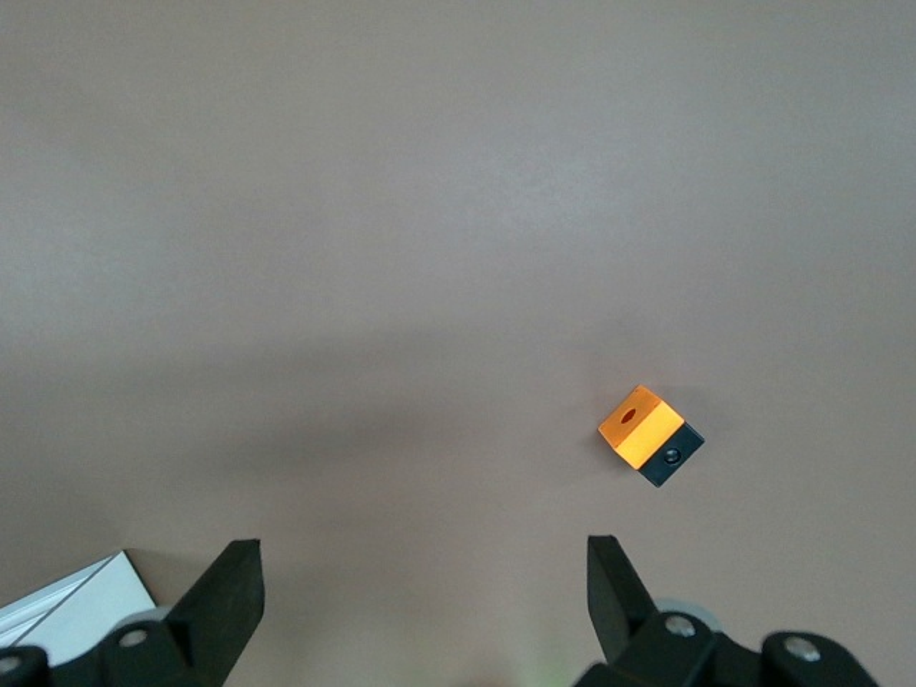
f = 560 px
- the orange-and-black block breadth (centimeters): 8.9
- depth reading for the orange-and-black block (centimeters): 56.3
